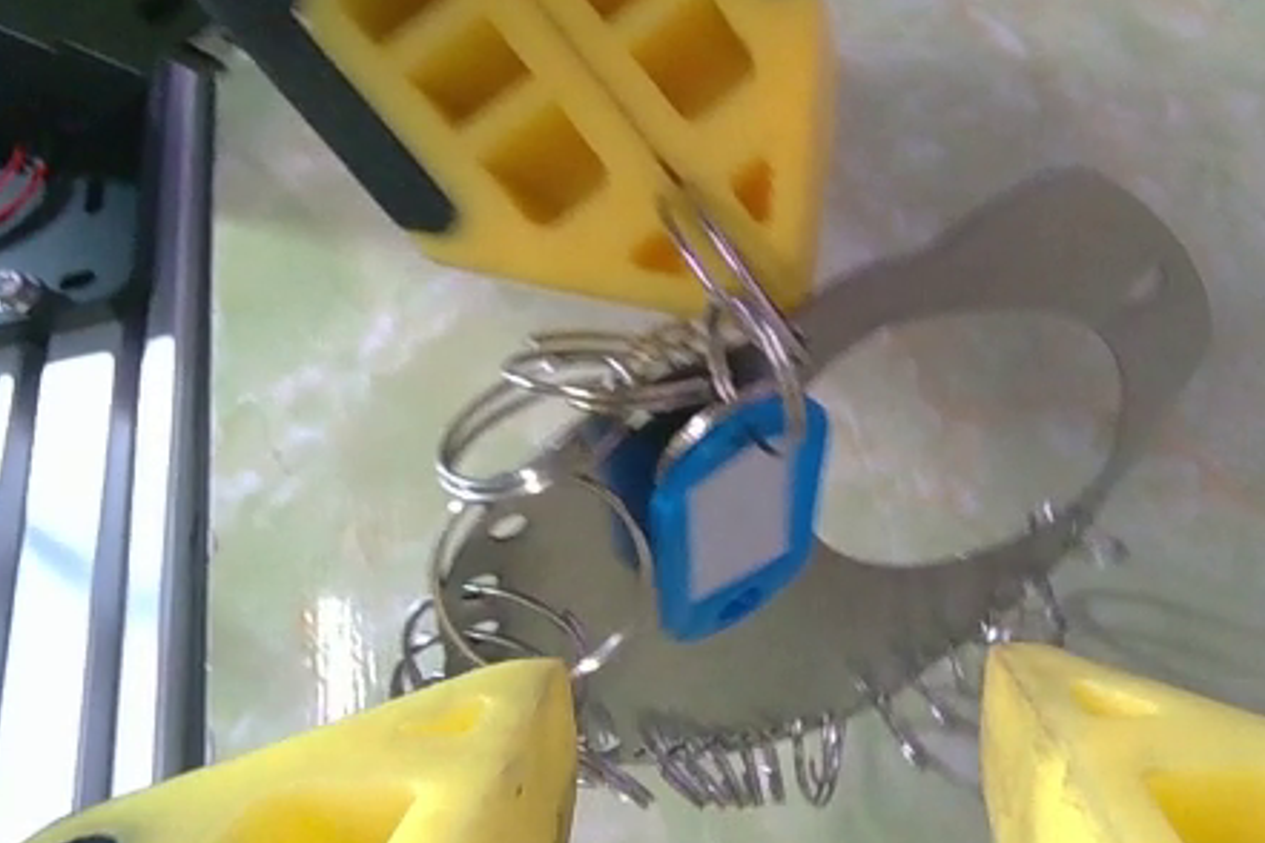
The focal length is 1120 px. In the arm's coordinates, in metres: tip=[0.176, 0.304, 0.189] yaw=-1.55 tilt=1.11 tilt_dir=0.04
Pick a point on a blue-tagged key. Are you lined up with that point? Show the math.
Blue-tagged key: pixel (727, 511)
Spot straight below the gripper: below the image
Offset right in the image ≈ -0.007 m
Offset up in the image ≈ 0.032 m
Image right, in the arm's axes = (cos(yaw), sin(yaw)) = (cos(-1.55), sin(-1.55)) = (0.021, -1.000)
Image up, in the arm's axes = (-sin(yaw), cos(yaw)) = (1.000, 0.021)
Move = offset right × image right + offset up × image up = -0.007 × (0.021, -1.000) + 0.032 × (1.000, 0.021) = (0.032, 0.008) m
Target = tip + move = (0.176, 0.304) + (0.032, 0.008) = (0.208, 0.312) m
Length of the move = √(0.032² + 0.008²) = 0.033 m
Lined up (within 0.02 m)? 0.033 ≥ 0.02, so no
